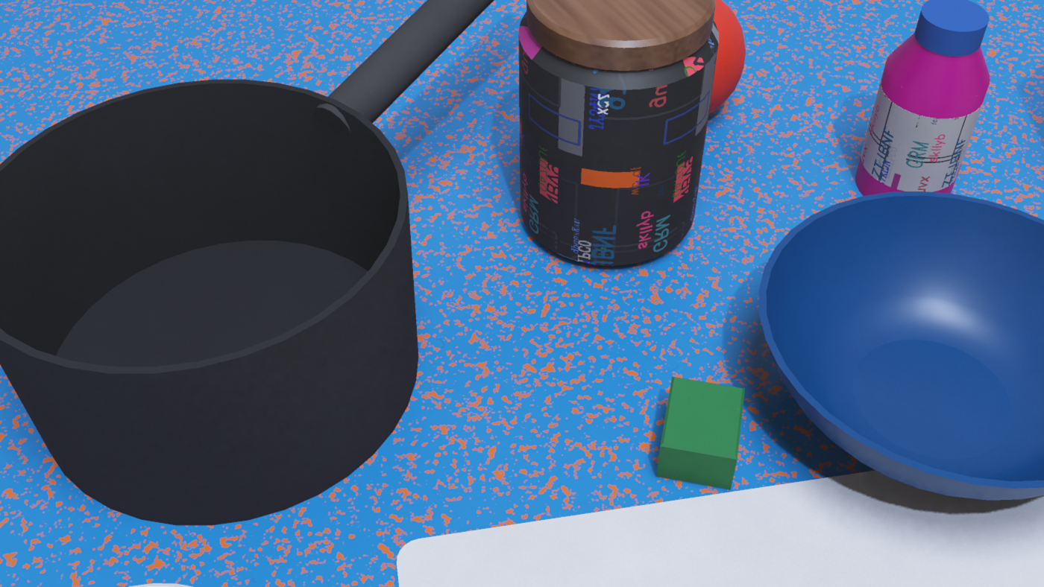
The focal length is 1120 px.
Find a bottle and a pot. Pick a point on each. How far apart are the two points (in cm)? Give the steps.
Bottle: pixel (927, 103), depth ~ 52.0 cm
Pot: pixel (215, 272), depth ~ 53.5 cm
Gap in the image plane ~ 34.5 cm
Depth gap = 53.5 - 52.0 = 1.5 cm
Distance = sqrt(gap in the image plane**2 + depth gap**2) = sqrt(34.5**2 + 1.5**2) = 34.5 cm
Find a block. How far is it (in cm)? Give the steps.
Position in the image: (701, 433)
Opposite edges: (693, 482), (710, 383)
Apparent size = sqrt((710 - 693)**2 + (482 - 383)**2) = 100 px
Actual size ~ 4.1 cm
Depth = focal length * actual size / apparent size = 1120 * 4.1 / 100 = 45.9 cm
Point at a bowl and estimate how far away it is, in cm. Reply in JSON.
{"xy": [917, 337], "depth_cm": 50.0}
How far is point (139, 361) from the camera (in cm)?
49.5
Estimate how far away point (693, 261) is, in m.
0.544
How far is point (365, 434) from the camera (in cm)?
45.0
